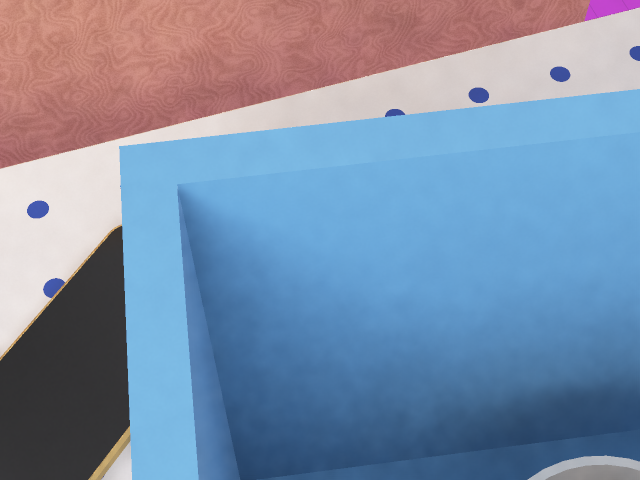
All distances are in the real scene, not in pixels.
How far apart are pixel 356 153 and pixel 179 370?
7.2cm

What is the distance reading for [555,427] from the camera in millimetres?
438

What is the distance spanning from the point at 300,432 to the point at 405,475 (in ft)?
0.21

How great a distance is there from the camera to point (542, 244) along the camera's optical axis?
1.010 feet

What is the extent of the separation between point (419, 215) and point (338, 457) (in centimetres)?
17.8

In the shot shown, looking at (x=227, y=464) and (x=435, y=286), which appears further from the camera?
(x=227, y=464)

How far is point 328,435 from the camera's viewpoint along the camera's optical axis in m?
0.41

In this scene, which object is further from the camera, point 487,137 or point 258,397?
point 258,397

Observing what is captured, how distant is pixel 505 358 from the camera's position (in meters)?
0.37

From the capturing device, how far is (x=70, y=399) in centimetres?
45.8

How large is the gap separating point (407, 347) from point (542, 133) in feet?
0.37

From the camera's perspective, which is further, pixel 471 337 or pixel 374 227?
pixel 471 337

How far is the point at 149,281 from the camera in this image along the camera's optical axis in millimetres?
244

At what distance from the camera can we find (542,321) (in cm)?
35.1

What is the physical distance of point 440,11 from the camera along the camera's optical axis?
2.448ft

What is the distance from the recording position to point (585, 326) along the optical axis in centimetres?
35.9

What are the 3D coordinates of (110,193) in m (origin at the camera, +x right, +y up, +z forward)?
(-0.105, 0.023, 0.526)

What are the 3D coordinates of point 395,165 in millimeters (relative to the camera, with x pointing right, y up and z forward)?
(19, 19, 265)

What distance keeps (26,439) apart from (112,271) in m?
0.09

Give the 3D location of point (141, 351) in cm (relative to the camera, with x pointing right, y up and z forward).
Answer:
(-4.0, -2.5, 23.5)

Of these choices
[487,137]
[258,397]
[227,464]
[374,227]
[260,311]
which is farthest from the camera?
[258,397]

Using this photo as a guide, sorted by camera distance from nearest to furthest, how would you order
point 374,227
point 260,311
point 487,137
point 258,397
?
point 487,137, point 374,227, point 260,311, point 258,397

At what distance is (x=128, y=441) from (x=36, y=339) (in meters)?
0.07
